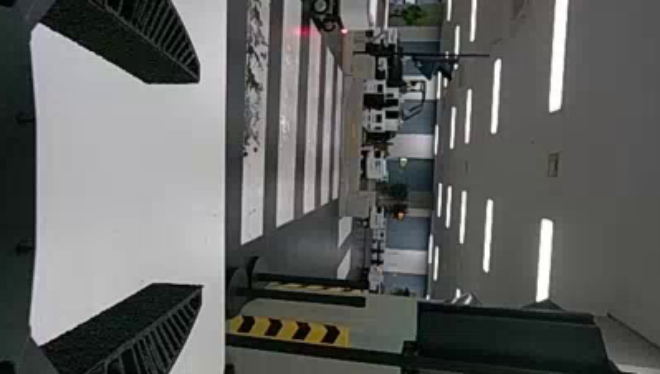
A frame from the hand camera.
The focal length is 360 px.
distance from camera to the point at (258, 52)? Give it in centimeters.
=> 265.9
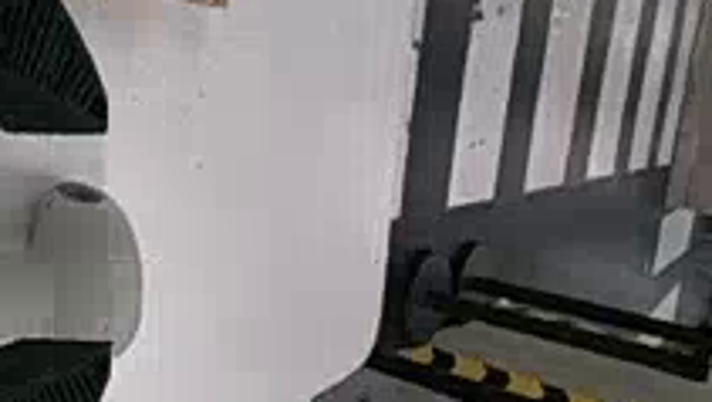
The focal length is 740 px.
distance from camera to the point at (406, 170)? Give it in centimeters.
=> 219.8
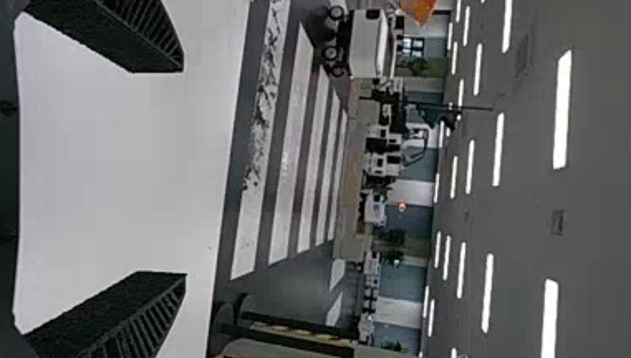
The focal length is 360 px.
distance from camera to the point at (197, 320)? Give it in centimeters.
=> 59.6
